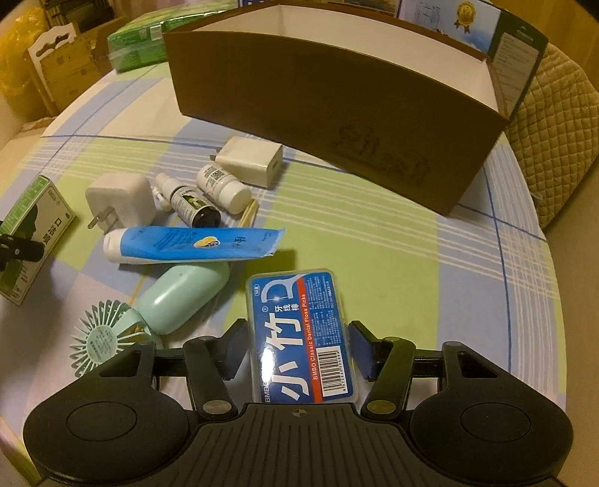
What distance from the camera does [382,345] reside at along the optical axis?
10.0 centimetres

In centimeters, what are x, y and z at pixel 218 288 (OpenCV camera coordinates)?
(-5.2, 1.9, 17.5)

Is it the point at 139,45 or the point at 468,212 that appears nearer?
the point at 468,212

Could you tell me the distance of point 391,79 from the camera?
0.535 feet

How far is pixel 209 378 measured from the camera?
70 millimetres

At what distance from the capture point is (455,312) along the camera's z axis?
0.191 metres

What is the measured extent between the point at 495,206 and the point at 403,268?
0.517ft

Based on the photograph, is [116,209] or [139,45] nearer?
[116,209]

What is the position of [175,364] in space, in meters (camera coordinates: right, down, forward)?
(-0.043, 0.036, 0.085)

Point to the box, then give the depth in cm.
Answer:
(337, 124), 22.2 cm

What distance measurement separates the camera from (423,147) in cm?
19.6

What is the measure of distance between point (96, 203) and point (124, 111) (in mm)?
246

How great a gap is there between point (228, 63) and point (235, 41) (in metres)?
0.028

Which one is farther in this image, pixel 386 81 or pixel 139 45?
pixel 139 45

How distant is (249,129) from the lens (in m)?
0.278

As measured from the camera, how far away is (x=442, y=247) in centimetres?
22.1

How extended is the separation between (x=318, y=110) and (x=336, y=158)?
0.172 ft

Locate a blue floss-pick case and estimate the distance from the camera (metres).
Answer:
[303, 337], 0.130 metres

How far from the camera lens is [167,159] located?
264 mm
